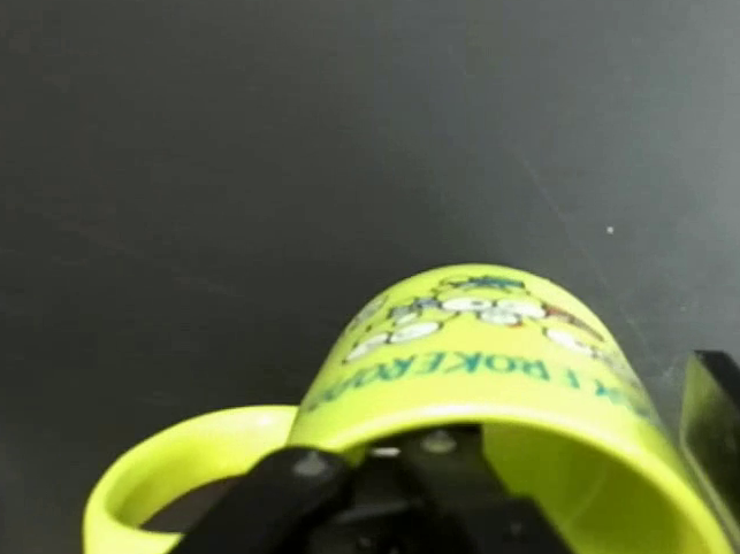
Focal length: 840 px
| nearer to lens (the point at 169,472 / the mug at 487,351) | The mug at 487,351. |
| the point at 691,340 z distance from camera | 20.9 cm. |
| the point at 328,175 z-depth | 21.0 cm. |
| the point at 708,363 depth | 15.7 cm. |
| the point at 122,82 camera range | 21.1 cm. |
